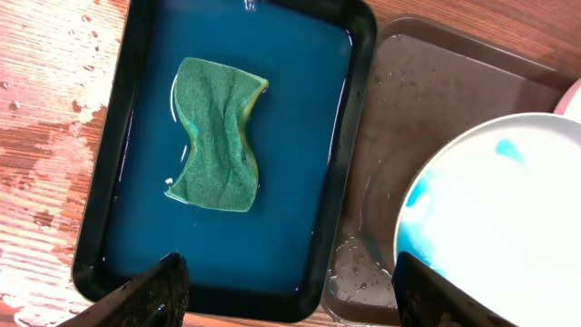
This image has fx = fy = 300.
Prompt: sideways offset the green sponge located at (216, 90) vs gripper
Response: left: 57 mm

Prompt: In the gripper's frame of reference, is the green sponge up or down from the jaws' axis, and how much?
Response: up: 23 mm

Prompt: Report the distance the green sponge lies ahead of the fingertips along the gripper's heading.
Response: 158 mm

